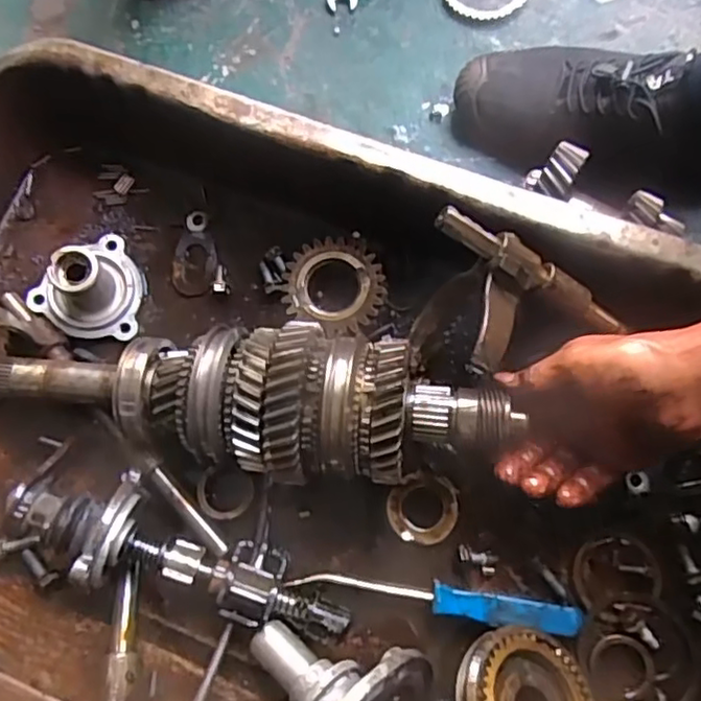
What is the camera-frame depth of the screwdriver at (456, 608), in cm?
43.8
